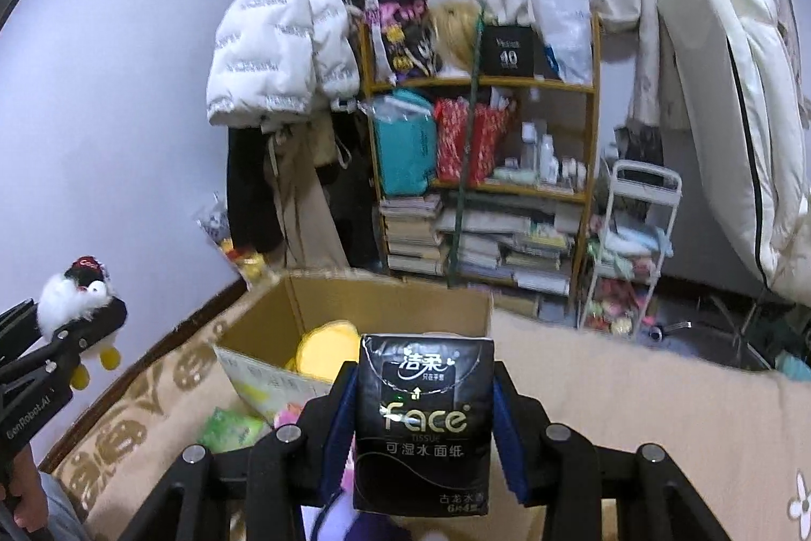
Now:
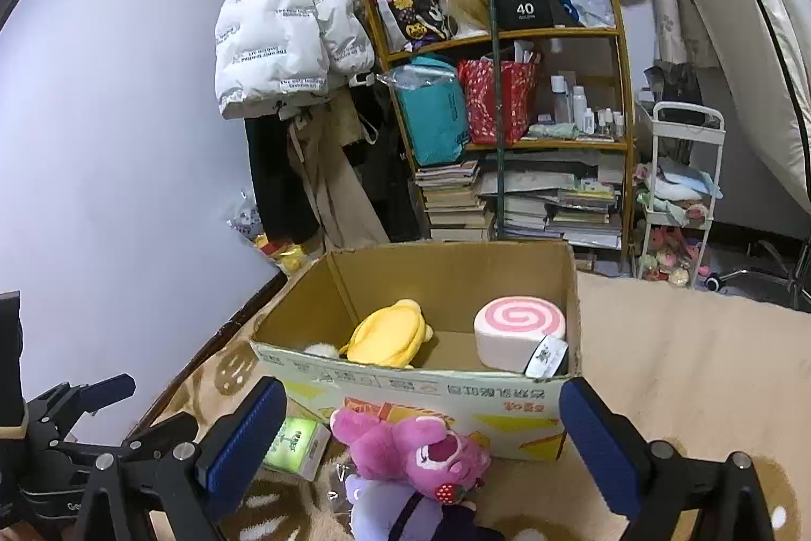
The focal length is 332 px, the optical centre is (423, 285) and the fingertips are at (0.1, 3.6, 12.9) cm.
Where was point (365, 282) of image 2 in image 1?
[316, 305]
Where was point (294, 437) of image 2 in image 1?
[243, 432]
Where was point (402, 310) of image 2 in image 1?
[346, 335]
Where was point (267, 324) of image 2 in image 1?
[229, 334]
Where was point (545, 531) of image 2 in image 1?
[449, 535]
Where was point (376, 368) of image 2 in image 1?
[316, 380]
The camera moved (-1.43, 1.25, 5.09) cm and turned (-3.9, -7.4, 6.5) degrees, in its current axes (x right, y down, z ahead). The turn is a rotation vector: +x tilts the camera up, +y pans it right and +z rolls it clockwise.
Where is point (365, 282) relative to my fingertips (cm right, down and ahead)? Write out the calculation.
In image 1: (316, 305)
Lens distortion: small
Without the rotation = (316, 305) rotated by (3.9, 7.4, -6.5) degrees = (363, 291)
Disparity in y = 291 - 282 = 9 px, too small to triangulate
Depth ~ 35.3 cm
Right of the camera = (x - centre x) * depth / focal length = (365 - 423) * 35.3 / 332 = -6.2 cm
Down from the camera = (y - centre y) * depth / focal length = (282 - 285) * 35.3 / 332 = -0.3 cm
From the fingertips = (right, down, depth) - fingertips = (-6.2, -0.3, 35.3) - (0.1, 3.6, 12.9) = (-6.3, -3.9, 22.4) cm
If I closed now, would that point be between the fingertips? no
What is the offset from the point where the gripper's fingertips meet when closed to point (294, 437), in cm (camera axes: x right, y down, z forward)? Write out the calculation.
In image 1: (243, 432)
Lens distortion: too large to triangulate
Depth ~ 25.1 cm
Right of the camera ~ -11.2 cm
Down from the camera ~ 13.2 cm
From the fingertips = (right, down, depth) - fingertips = (-11.2, 13.2, 25.1) - (0.1, 3.6, 12.9) = (-11.3, 9.6, 12.2) cm
If I closed now, would that point be between the fingertips? no
